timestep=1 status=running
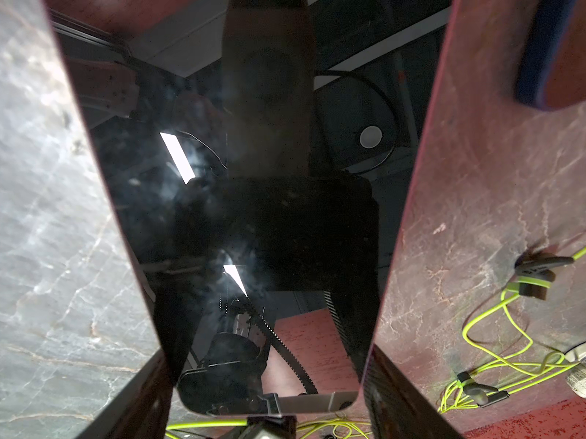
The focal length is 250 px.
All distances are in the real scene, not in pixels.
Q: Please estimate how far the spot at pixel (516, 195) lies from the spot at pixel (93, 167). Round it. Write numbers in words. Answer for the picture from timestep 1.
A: sixteen centimetres
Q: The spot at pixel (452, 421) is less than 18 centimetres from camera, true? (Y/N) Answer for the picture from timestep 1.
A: N
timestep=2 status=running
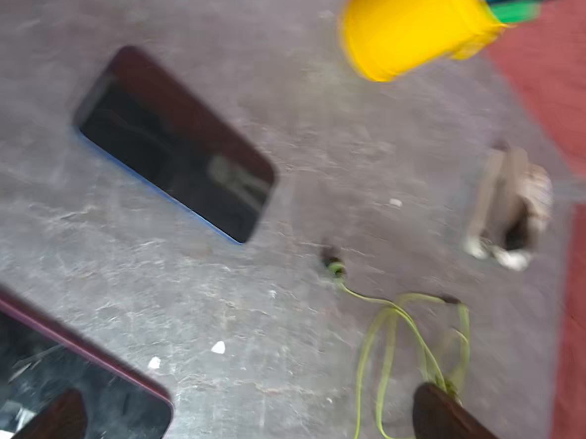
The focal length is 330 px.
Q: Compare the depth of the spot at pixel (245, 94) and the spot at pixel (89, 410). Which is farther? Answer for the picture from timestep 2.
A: the spot at pixel (245, 94)
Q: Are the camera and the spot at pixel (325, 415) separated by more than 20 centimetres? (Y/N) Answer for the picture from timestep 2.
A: Y
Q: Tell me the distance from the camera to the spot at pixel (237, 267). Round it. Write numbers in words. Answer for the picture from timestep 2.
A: twenty-six centimetres
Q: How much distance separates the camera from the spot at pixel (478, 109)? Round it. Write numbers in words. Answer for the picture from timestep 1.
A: eight centimetres
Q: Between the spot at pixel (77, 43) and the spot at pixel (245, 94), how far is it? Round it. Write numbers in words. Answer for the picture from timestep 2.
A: twelve centimetres
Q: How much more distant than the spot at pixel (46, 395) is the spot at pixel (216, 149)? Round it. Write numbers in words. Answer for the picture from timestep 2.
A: seven centimetres
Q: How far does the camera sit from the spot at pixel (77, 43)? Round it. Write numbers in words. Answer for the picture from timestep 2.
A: twenty centimetres
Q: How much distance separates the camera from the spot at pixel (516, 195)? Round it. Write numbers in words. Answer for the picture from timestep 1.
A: twelve centimetres
